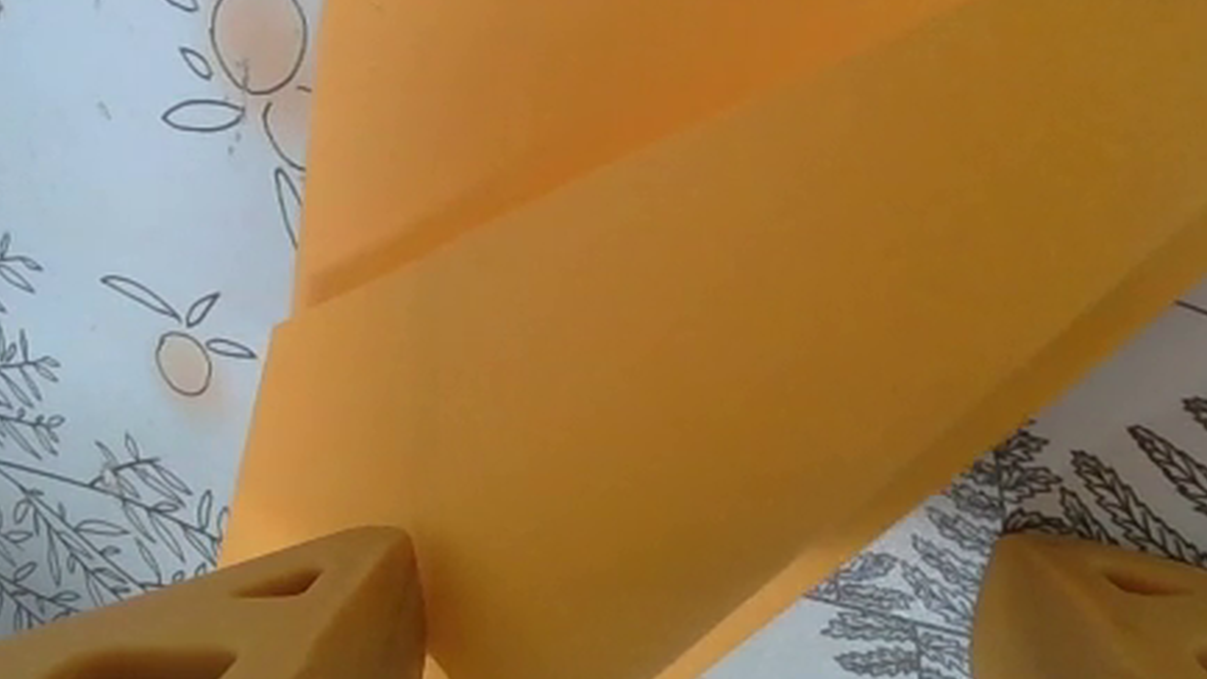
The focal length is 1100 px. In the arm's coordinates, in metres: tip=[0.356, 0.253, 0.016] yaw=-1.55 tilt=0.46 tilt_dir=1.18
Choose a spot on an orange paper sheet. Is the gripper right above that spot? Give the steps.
Orange paper sheet: at (782, 101)
Where the gripper would land: (715, 581)
Gap right in the image ≈ 0.006 m
Gap up in the image ≈ 0.043 m
Image right, in the arm's axes = (cos(yaw), sin(yaw)) = (cos(-1.55), sin(-1.55)) = (0.021, -1.000)
Image up, in the arm's axes = (-sin(yaw), cos(yaw)) = (1.000, 0.021)
Move = gap right * image right + gap up * image up = 0.006 * (0.021, -1.000) + 0.043 * (1.000, 0.021) = (0.043, -0.005) m
Target = tip + move = (0.356, 0.253) + (0.043, -0.005) = (0.399, 0.248) m
Length of the move = sqrt(0.043^2 + (-0.005)^2) = 0.043 m
Lined up (within 0.02 m)? 0.043 >= 0.02, so no
